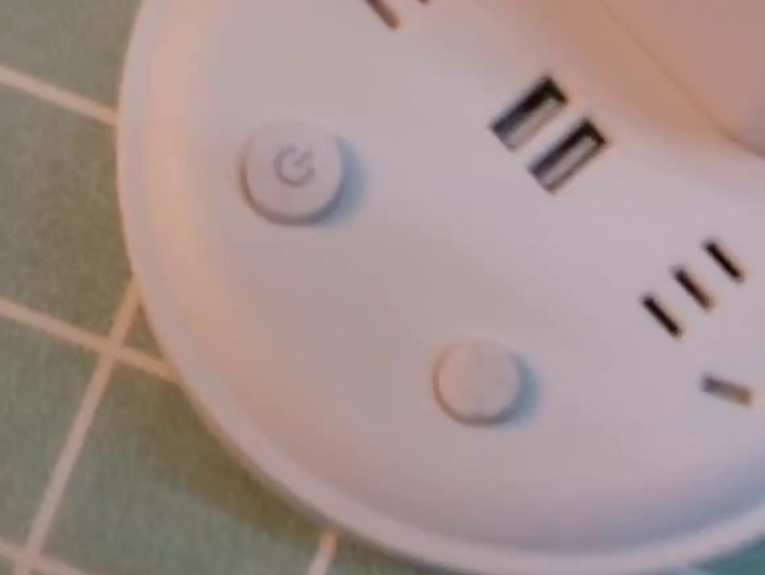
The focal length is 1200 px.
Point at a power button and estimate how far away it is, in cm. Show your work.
Location: (293, 154)
Edge pixels: (294, 123), (294, 224)
Size in pixels = 224 - 123 = 101 px
True size ≈ 1.5 cm
Distance from the camera = focal length * true size / size in pixels = 1200 * 1.5 / 101 = 17.8 cm
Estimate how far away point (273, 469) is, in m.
0.18
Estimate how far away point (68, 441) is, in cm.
20.8
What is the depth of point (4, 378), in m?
0.21
